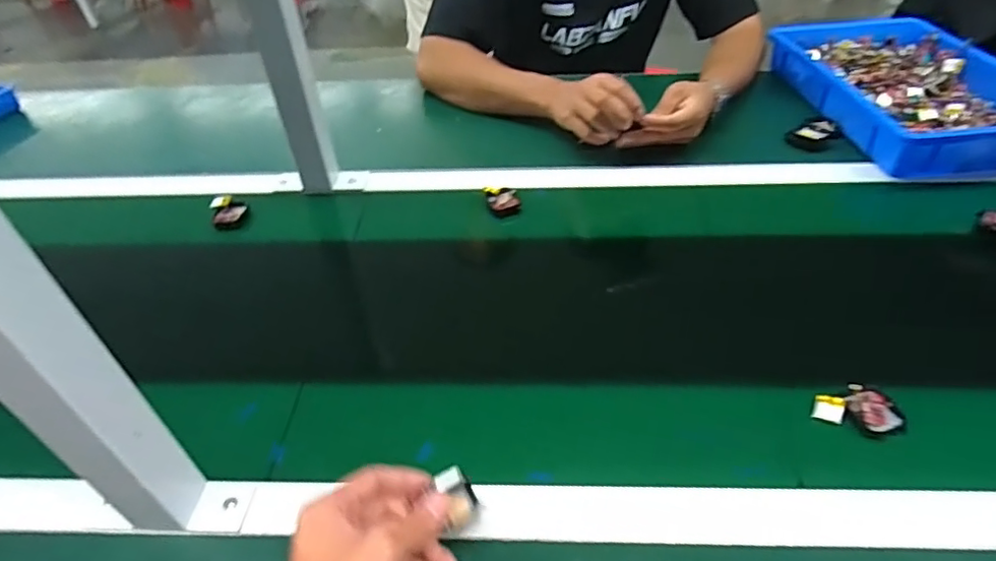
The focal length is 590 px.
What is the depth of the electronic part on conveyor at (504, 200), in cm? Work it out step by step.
Endpoints: (485, 202), (521, 202)
True size ≈ 4.4 cm
Size in pixels = 521 - 485 = 36 px
Distance = focal length × true size / size in pixels = 590 × 4.4 / 36 = 72.1 cm
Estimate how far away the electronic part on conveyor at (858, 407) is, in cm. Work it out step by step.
Endpoints: (814, 396), (905, 424)
True size ≈ 7.8 cm
Size in pixels = √((905 - 814)² + (424 - 396)²) = 95 px
Distance = focal length × true size / size in pixels = 590 × 7.8 / 95 = 48.4 cm
